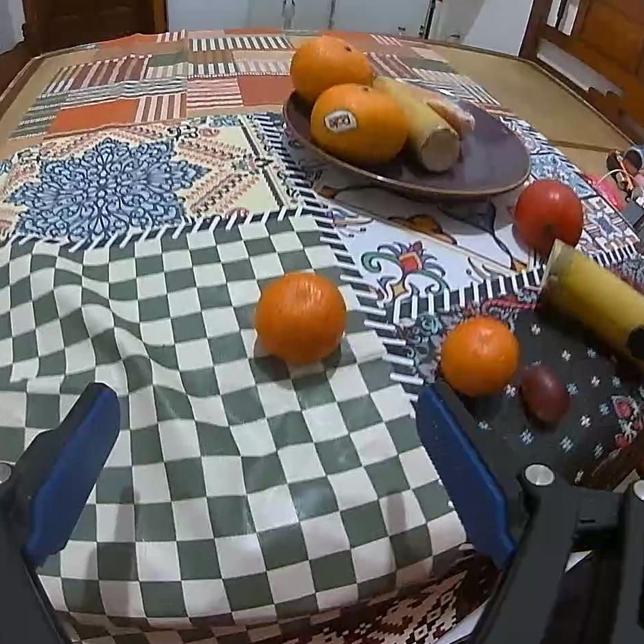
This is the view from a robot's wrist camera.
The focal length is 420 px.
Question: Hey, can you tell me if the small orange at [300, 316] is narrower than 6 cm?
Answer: Yes.

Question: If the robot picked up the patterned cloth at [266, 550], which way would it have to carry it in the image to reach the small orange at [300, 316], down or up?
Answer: up

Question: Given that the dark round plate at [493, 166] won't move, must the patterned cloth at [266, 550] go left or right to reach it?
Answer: right

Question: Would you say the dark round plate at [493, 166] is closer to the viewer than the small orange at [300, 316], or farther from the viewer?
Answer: farther

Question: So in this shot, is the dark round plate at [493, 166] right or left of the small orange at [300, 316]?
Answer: right

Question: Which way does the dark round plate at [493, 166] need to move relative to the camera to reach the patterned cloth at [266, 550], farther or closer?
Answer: closer

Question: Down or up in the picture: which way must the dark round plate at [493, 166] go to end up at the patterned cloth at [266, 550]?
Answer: down

